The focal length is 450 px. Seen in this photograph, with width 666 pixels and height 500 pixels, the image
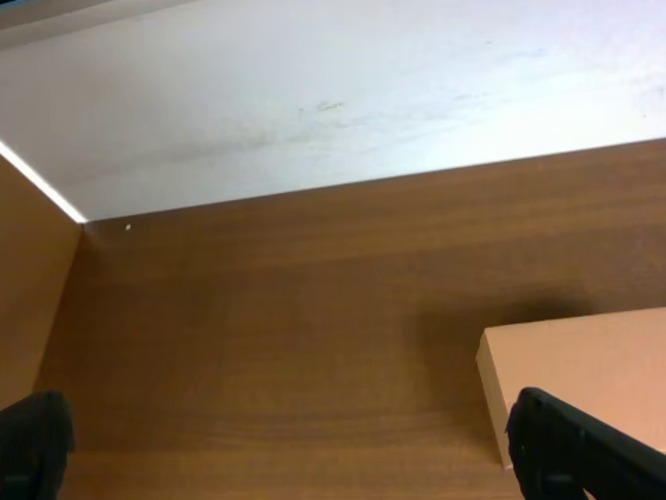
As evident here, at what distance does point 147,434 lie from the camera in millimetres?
619

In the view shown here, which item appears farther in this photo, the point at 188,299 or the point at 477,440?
the point at 188,299

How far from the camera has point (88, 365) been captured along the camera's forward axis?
0.695m

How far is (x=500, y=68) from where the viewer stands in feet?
2.025

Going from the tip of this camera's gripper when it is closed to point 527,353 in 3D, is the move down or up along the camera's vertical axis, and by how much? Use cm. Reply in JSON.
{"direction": "down", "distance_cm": 7.6}

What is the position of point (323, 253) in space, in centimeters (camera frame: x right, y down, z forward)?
(-1.6, 0.5, 73.2)

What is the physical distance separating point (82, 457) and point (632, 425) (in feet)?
2.214

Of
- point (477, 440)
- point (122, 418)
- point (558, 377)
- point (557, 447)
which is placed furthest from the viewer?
point (122, 418)

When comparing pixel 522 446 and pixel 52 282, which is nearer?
pixel 522 446

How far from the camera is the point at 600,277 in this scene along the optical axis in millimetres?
634

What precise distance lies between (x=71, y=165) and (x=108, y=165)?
0.066 meters

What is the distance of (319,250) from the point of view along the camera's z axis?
2.409 ft

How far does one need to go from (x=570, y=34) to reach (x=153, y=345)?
2.373 feet

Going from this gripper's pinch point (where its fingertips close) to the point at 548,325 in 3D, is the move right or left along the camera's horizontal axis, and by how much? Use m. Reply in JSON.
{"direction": "right", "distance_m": 0.242}

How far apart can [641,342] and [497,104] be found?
14.35 inches

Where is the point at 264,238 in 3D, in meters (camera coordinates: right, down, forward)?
(-0.119, -0.020, 0.769)

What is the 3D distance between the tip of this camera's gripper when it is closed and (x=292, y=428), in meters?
0.540

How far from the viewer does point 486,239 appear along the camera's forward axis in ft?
2.273

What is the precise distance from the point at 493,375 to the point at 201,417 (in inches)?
15.32

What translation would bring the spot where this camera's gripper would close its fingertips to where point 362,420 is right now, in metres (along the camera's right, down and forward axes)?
(0.046, 0.185, 0.489)

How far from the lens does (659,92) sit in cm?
66.2

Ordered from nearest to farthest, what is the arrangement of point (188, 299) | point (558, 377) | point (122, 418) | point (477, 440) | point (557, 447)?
point (557, 447) < point (558, 377) < point (477, 440) < point (122, 418) < point (188, 299)

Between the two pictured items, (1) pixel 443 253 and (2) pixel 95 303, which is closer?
(1) pixel 443 253

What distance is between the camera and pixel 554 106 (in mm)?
675

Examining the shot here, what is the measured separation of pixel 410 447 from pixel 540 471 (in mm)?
513

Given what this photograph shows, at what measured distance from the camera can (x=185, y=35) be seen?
551 millimetres

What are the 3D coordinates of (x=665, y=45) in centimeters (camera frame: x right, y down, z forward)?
(41.6, -25.8, 59.7)
